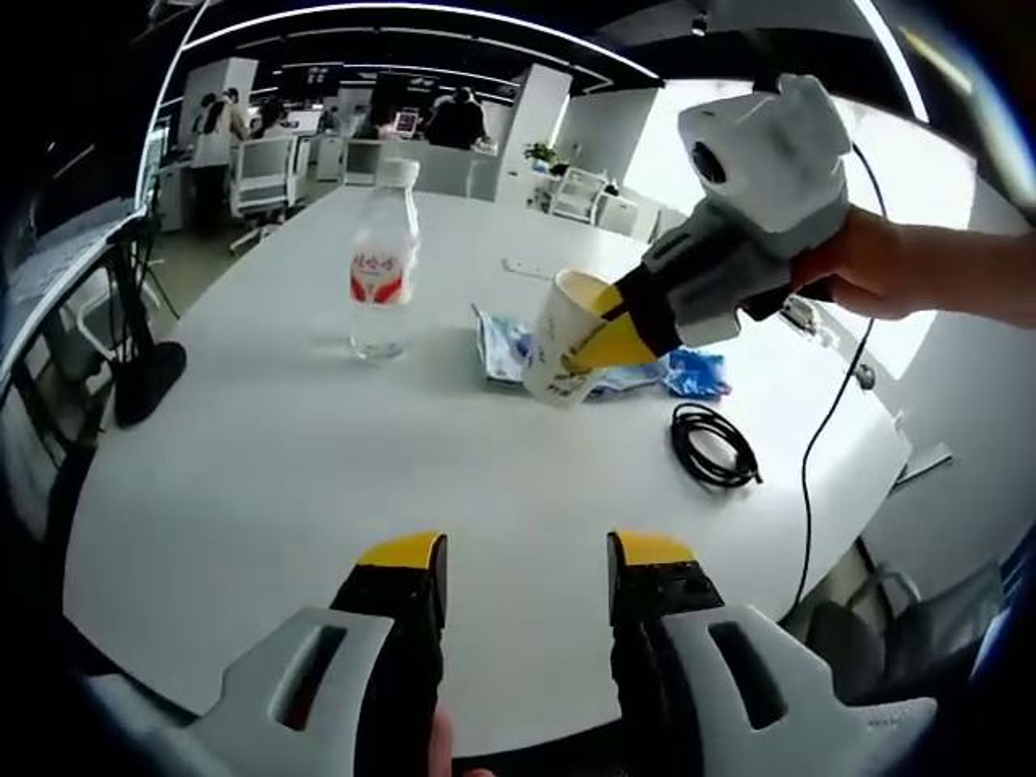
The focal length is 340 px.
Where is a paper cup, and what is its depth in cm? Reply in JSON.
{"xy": [567, 322], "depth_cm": 19.9}
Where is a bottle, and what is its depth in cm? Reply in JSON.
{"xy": [386, 242], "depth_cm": 21.7}
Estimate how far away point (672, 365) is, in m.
0.416
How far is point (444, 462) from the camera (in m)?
0.229
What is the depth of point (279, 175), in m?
1.583
